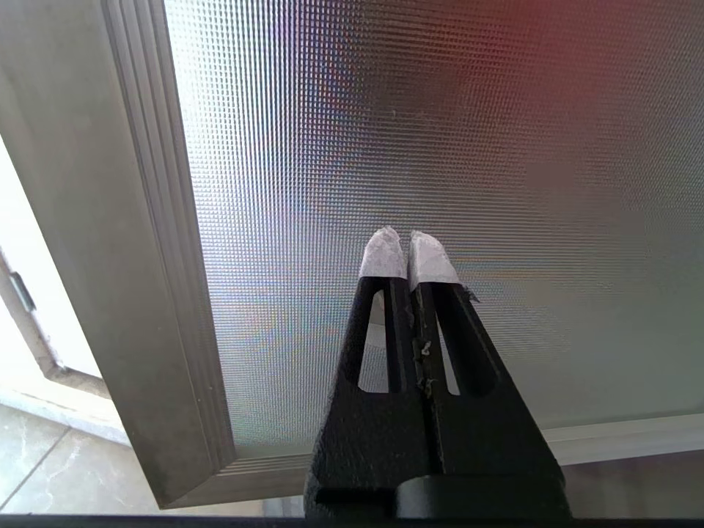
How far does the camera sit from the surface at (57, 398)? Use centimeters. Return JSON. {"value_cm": 116.9}
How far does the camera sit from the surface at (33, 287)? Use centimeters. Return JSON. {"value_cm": 96.1}
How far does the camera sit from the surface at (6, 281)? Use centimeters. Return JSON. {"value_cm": 95.3}
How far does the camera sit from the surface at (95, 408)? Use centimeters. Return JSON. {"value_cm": 113.9}
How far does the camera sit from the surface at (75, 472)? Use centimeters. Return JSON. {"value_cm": 113.5}
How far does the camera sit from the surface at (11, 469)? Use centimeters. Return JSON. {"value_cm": 112.8}
